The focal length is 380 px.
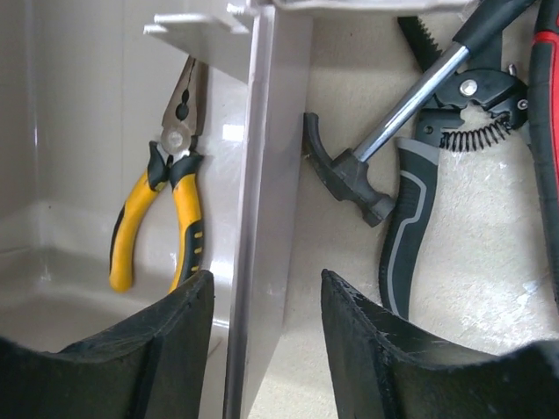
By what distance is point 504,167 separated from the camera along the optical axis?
0.180 metres

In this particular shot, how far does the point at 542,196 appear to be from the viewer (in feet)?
0.530

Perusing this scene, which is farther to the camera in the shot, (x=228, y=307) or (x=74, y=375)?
(x=228, y=307)

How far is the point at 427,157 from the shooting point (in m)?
0.182

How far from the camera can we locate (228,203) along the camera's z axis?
22.3 centimetres

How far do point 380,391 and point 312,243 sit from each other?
5.65 inches

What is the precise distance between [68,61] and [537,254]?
286 millimetres

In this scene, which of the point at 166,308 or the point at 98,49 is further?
the point at 98,49

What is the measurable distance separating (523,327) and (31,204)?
0.979ft

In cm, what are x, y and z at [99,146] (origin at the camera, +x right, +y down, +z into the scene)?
(-11.5, -4.0, 24.1)

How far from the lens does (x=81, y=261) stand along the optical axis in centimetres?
25.2

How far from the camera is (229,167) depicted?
21.9 cm

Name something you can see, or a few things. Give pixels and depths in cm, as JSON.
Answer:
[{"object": "small hammer", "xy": [352, 175], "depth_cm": 18.9}]

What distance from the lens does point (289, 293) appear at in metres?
0.219

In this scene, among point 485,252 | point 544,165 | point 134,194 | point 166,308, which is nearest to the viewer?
point 166,308

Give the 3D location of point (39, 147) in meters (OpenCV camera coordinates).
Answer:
(-0.160, -0.042, 0.250)

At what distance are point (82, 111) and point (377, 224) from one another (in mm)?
195

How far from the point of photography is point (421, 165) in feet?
0.598
